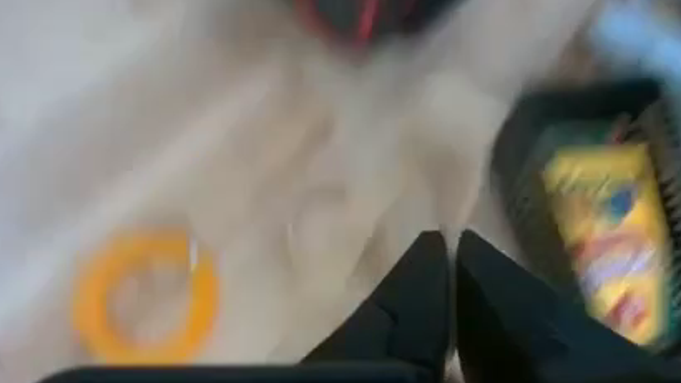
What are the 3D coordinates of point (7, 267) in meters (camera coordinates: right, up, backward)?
(-0.114, -0.026, -0.201)

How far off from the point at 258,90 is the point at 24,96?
0.089m

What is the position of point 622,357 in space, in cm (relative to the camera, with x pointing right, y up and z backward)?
(3.0, -1.8, -5.6)

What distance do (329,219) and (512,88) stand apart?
140 mm

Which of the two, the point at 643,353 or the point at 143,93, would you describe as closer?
the point at 643,353

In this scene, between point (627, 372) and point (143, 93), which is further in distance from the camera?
point (143, 93)

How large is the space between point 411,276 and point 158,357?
156mm

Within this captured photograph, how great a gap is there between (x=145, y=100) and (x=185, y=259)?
0.222ft

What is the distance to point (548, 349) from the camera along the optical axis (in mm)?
60

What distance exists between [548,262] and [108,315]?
18.6 centimetres

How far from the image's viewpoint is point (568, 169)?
257 mm

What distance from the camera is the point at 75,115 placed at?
21.9cm

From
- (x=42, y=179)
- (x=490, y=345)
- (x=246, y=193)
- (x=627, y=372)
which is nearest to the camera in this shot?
(x=627, y=372)

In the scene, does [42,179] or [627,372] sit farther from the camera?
[42,179]

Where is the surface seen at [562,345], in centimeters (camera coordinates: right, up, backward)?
(2.6, -1.8, -6.1)

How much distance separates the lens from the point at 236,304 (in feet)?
0.734

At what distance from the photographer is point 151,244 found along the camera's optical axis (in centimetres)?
21.8

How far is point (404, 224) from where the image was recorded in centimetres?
25.8

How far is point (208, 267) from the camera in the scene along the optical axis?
0.732 feet

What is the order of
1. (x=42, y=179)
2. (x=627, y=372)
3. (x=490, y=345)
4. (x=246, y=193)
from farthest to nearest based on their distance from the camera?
(x=246, y=193) > (x=42, y=179) > (x=490, y=345) > (x=627, y=372)

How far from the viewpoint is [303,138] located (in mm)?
250

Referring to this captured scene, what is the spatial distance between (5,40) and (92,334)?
11.6 cm

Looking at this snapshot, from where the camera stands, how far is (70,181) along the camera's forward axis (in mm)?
213
